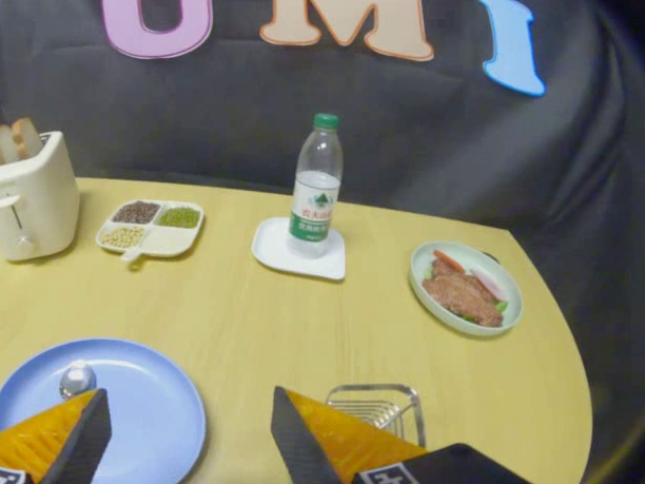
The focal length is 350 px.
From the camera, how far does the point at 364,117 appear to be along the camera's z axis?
0.64 m

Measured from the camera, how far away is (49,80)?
53.8 centimetres

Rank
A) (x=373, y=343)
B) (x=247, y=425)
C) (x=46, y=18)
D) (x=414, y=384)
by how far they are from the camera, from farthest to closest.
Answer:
1. (x=46, y=18)
2. (x=373, y=343)
3. (x=414, y=384)
4. (x=247, y=425)

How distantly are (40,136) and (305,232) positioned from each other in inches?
18.16

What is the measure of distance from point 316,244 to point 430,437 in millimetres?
327

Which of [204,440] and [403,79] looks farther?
[403,79]

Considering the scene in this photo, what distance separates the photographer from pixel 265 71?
580 mm

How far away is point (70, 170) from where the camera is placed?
460 mm

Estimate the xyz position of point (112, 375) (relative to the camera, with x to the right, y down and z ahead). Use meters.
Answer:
(-0.194, 0.152, 0.265)

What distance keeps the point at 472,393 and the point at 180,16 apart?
83.4 centimetres

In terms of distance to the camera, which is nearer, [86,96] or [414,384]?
[414,384]

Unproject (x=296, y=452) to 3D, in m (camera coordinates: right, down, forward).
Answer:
(-0.002, 0.087, 0.105)

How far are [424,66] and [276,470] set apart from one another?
0.73 metres

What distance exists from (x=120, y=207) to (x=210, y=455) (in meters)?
0.50

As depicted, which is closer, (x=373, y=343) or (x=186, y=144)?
(x=373, y=343)

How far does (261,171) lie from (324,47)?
0.32 m

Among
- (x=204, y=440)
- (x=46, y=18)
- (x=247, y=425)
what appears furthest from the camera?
(x=46, y=18)

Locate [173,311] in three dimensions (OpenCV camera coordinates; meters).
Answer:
(-0.171, 0.095, 0.369)

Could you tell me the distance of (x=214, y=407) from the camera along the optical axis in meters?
0.28

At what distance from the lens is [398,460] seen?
0.281ft

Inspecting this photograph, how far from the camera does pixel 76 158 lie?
67.2 centimetres

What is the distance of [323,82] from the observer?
1.956 ft

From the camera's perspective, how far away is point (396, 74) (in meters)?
0.58
